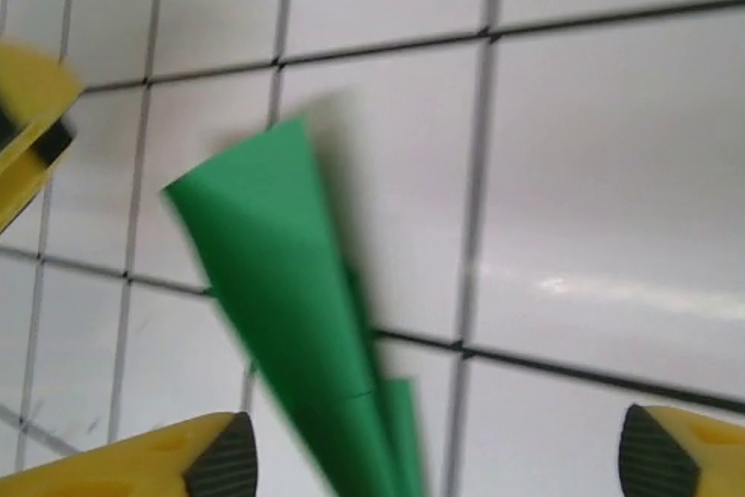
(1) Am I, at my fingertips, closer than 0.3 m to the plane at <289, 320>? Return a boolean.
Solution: True
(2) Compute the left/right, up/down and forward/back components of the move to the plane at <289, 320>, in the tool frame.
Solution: Left: 0.052 m; down: 0.058 m; forward: 0.112 m
